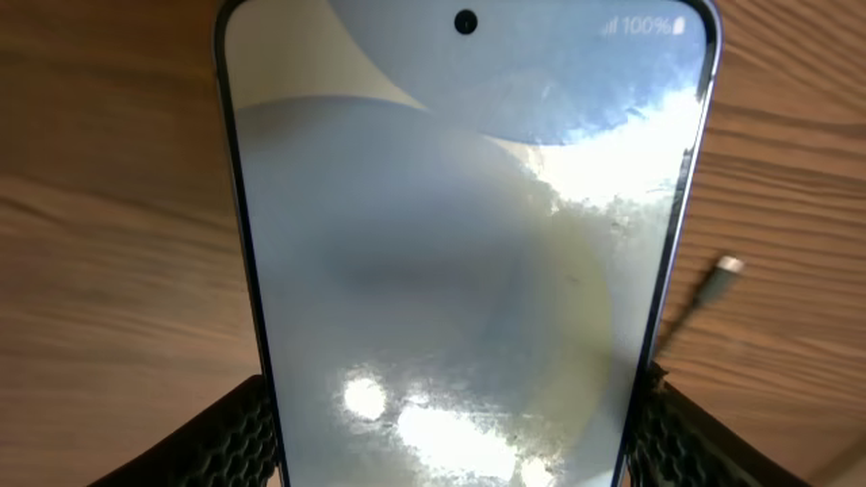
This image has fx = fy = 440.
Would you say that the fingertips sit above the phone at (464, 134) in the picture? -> no
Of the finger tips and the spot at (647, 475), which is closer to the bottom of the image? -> the spot at (647, 475)
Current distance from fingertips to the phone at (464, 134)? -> 2.3 in
